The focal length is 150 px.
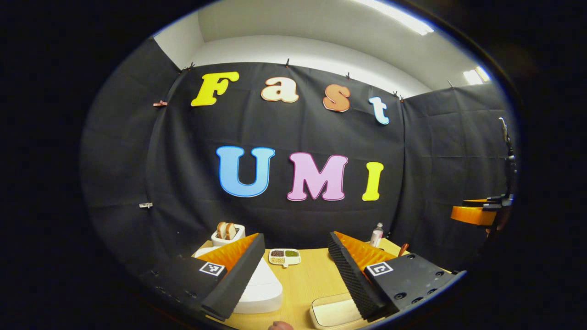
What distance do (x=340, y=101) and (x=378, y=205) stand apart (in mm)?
844

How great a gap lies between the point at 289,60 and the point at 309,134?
2.320 feet

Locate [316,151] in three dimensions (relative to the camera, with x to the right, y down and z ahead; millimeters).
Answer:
(124, -109, 822)

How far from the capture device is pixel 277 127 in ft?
2.608

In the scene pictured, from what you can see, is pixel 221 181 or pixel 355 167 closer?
pixel 221 181

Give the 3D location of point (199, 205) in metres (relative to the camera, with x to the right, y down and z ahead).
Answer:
(-0.550, 0.245, 0.696)

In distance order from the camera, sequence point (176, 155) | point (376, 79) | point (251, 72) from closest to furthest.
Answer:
1. point (176, 155)
2. point (251, 72)
3. point (376, 79)

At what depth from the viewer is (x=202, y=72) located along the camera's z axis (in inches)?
26.58

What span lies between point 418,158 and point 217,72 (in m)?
1.550

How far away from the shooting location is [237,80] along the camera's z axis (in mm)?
737

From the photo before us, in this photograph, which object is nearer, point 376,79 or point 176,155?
point 176,155

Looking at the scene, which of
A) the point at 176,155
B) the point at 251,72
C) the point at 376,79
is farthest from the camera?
the point at 376,79

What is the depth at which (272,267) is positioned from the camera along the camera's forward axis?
53.4 centimetres

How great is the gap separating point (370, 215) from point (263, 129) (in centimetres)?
93.8

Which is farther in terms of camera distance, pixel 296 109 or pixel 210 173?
pixel 296 109

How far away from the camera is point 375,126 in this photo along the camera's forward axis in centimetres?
87.7

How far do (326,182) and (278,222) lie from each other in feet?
1.242

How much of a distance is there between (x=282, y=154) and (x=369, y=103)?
30.32 inches

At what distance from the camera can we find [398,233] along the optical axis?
0.811 m

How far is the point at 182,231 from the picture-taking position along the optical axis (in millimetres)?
655

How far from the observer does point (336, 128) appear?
2.752ft

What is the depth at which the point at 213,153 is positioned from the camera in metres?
0.723

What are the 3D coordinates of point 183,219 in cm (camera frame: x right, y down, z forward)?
(-68.9, 36.2, 66.3)
